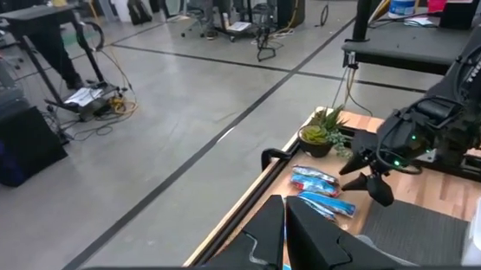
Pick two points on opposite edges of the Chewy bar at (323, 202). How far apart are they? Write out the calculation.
True span ≈ 12.8 cm
Opposite edges: (298, 195), (355, 211)
Apparent span = √((355 − 298)² + (211 − 195)²) = 59 px
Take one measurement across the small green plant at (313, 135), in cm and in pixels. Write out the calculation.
True span ≈ 6.8 cm
Opposite edges: (301, 135), (327, 135)
Apparent span = 327 − 301 = 26 px
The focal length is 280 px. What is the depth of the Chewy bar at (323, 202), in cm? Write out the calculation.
Distance = focal length × true span ÷ apparent span = 280 × 12.8 ÷ 59 = 60.7 cm
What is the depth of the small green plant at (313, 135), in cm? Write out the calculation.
Distance = focal length × true span ÷ apparent span = 280 × 6.8 ÷ 26 = 73.2 cm
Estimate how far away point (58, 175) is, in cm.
223.4
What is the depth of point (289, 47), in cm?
380.9
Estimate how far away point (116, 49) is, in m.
4.521
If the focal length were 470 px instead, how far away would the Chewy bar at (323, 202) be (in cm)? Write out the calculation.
Distance = focal length × true span ÷ apparent span = 470 × 12.8 ÷ 59 = 102.0 cm
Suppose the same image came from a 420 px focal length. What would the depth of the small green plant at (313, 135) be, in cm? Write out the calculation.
Distance = focal length × true span ÷ apparent span = 420 × 6.8 ÷ 26 = 109.8 cm
